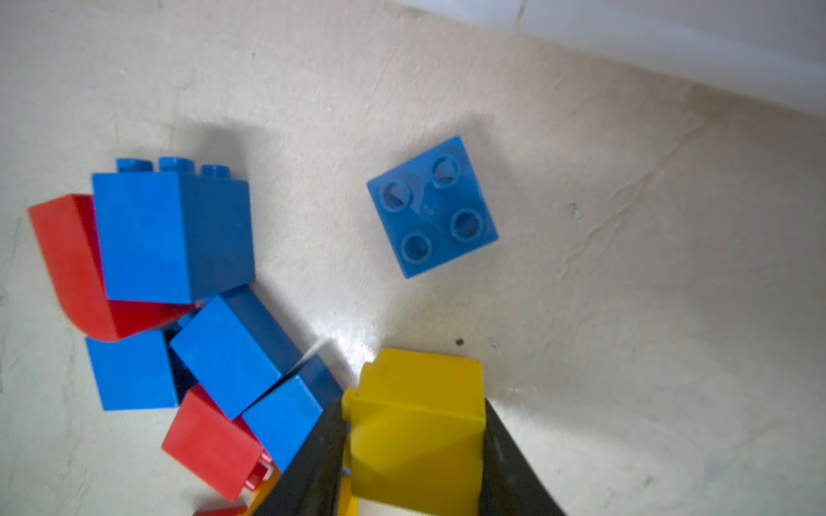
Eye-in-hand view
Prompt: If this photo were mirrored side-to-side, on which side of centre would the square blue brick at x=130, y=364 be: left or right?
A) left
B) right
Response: B

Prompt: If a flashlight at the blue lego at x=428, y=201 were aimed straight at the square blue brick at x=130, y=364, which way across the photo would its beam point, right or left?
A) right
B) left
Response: B

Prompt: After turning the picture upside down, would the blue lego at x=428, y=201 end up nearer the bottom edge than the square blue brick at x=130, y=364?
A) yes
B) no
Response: A

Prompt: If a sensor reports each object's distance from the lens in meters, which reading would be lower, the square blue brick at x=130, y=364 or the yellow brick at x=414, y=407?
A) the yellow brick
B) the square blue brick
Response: A

